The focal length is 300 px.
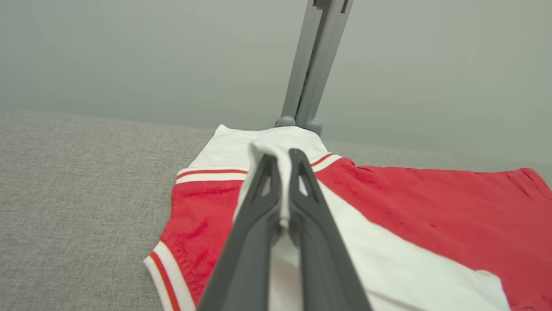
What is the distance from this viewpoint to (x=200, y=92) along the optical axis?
56.0cm

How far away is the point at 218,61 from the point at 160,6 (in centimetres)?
12.9

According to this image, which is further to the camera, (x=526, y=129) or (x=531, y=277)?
(x=526, y=129)

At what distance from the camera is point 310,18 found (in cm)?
51.3

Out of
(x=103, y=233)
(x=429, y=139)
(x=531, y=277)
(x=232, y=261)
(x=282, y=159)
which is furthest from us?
(x=429, y=139)

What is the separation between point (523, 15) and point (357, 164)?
0.572m

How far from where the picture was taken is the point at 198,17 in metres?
0.479

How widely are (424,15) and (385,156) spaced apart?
14.13 inches

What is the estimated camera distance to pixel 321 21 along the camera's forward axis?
20.82 inches

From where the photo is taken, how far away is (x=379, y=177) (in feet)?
0.926

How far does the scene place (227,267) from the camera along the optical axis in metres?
0.063

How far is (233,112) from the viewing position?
23.59 inches

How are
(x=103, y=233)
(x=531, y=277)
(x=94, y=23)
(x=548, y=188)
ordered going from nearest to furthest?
1. (x=103, y=233)
2. (x=531, y=277)
3. (x=548, y=188)
4. (x=94, y=23)

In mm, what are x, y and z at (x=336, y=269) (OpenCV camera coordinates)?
(13, 25, 65)

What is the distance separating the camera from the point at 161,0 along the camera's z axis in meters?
0.455

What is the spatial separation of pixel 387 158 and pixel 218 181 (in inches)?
8.46

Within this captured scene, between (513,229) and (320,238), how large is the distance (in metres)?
0.292

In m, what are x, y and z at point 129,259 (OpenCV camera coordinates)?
(-0.087, 0.062, 0.175)

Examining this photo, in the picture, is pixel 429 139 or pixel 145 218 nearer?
pixel 145 218

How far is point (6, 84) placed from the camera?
0.490 meters

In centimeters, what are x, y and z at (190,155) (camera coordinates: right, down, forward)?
(-7.8, 0.0, 26.7)

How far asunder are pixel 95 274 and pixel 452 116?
76.8cm

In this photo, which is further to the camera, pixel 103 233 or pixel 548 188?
pixel 548 188
